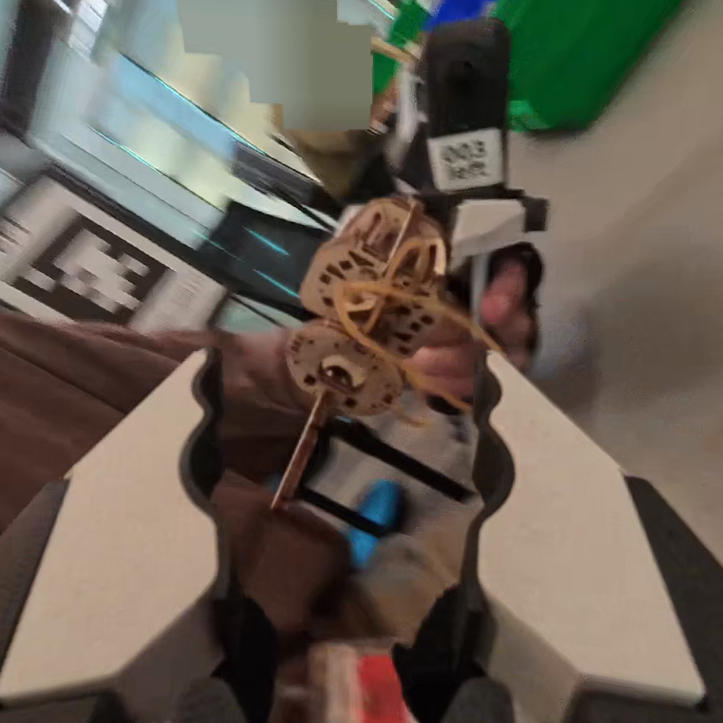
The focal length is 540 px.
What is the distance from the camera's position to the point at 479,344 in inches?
11.66

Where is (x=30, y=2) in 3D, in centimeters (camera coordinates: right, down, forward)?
(-244.6, -260.7, 416.5)

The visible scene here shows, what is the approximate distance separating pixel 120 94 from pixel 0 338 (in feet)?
18.590

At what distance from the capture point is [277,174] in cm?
203.0

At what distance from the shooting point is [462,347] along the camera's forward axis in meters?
0.294

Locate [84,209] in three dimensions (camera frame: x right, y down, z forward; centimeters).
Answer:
(-38.3, -20.4, 75.4)

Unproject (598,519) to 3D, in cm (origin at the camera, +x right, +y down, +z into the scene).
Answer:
(3.6, 2.5, 8.1)

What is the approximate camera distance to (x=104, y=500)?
0.083 m

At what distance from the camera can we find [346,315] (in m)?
0.157

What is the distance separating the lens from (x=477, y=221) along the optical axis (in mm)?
205

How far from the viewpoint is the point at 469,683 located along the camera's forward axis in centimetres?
5.7

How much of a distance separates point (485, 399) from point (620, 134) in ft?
1.250

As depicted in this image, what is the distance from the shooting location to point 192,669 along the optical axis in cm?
6.6

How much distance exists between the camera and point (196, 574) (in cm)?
7.1
